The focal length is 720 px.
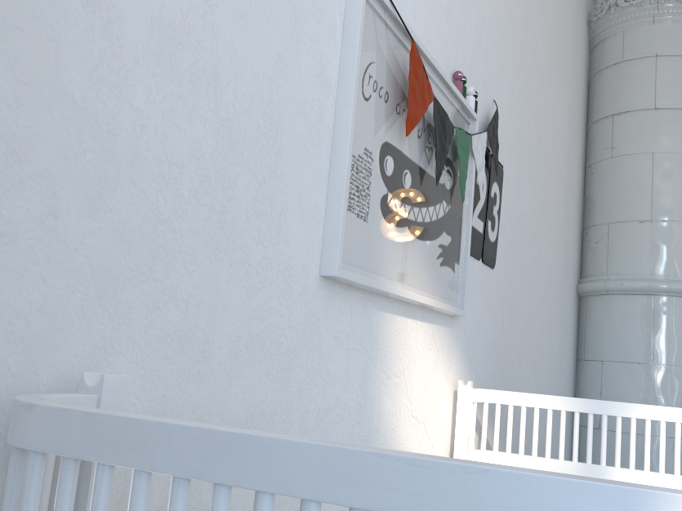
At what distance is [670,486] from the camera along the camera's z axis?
1552 mm

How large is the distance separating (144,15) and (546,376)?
8.11ft

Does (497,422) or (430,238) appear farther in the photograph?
(497,422)

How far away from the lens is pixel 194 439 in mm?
452

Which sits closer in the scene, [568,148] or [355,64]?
[355,64]

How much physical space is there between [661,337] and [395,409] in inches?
90.1

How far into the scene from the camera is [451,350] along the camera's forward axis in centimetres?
169

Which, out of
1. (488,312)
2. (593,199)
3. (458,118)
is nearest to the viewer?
(458,118)

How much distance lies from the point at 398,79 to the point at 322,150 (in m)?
0.29

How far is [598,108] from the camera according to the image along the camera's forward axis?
3.65m

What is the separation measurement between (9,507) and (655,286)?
318 cm

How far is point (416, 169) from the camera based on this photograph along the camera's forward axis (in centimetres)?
138

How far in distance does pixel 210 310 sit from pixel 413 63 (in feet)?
2.21

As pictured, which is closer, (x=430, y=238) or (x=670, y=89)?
(x=430, y=238)

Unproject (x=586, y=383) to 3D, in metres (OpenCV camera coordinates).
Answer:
(1.19, 0.62, 3.45)

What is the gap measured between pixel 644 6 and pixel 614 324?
1.57 metres

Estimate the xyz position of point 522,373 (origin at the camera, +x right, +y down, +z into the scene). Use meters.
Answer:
(0.61, 0.40, 2.43)

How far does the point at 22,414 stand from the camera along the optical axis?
1.70 feet

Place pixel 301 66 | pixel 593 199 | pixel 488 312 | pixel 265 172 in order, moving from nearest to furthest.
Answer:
pixel 265 172 < pixel 301 66 < pixel 488 312 < pixel 593 199

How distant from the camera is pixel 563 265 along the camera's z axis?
3205mm

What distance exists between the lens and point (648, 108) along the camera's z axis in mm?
3415

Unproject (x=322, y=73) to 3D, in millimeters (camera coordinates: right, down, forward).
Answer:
(-28, -272, 1079)

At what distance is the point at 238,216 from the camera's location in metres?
0.89
